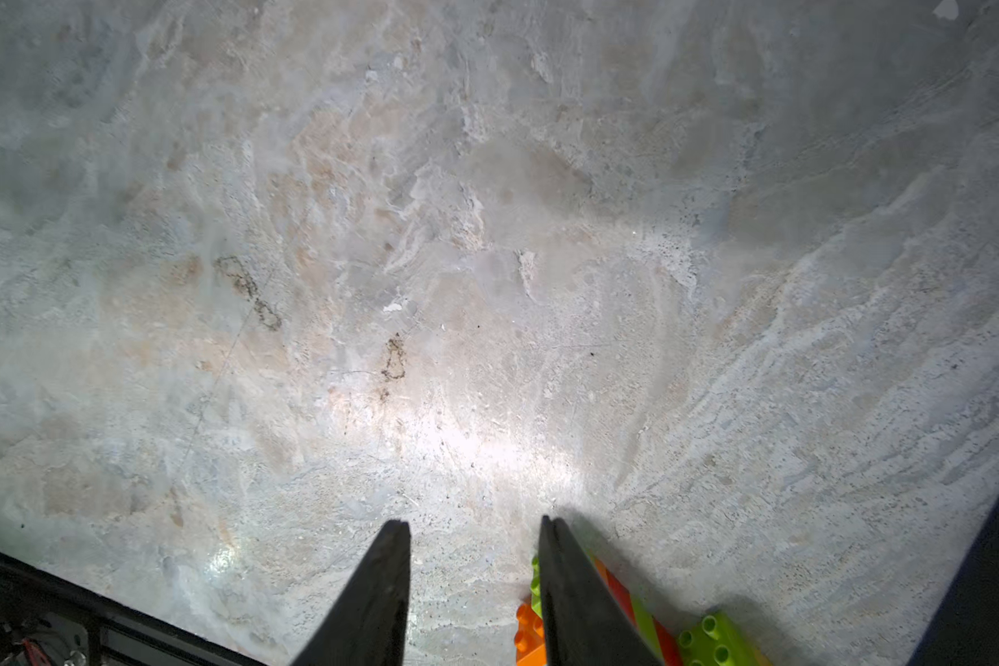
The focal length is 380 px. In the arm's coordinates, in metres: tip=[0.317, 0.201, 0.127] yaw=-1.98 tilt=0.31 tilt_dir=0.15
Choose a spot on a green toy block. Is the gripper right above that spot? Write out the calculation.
Green toy block: at (718, 639)
Going straight down, the gripper lands at: (507, 373)
Error right in the picture ~ 0.121 m
Error up in the picture ~ -0.133 m
Picture right, in the arm's axes = (cos(yaw), sin(yaw)) = (cos(-1.98), sin(-1.98)) = (-0.398, -0.917)
Picture up, in the arm's axes = (-sin(yaw), cos(yaw)) = (0.917, -0.398)
Move = error right * picture right + error up * picture up = 0.121 * (-0.398, -0.917) + (-0.133) * (0.917, -0.398) = (-0.170, -0.058) m
New position = tip + move = (0.317, 0.201) + (-0.170, -0.058) = (0.147, 0.143) m
Distance to move = sqrt((-0.170)**2 + (-0.058)**2) = 0.180 m
Lined up (within 0.02 m)? 0.180 >= 0.02, so no
